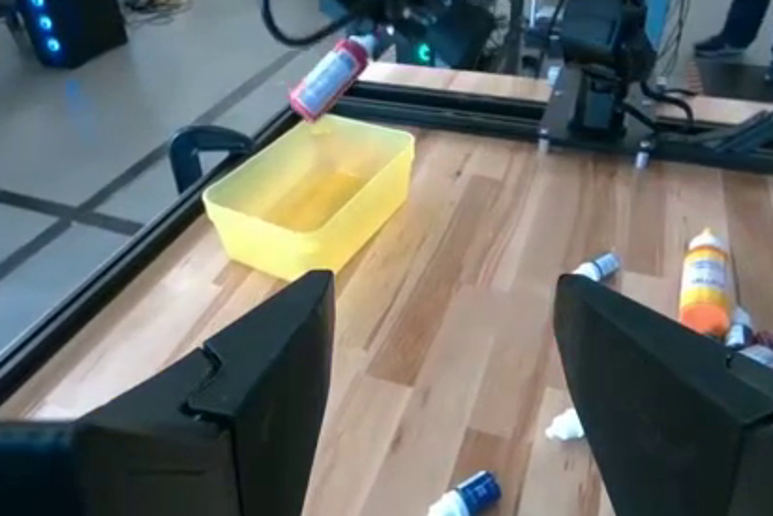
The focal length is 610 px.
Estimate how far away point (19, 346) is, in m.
0.458
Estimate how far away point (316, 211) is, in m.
0.629
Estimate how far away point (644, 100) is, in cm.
75.1
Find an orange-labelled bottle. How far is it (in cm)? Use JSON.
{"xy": [706, 303], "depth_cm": 45.4}
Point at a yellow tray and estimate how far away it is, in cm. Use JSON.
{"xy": [310, 196], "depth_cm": 64.9}
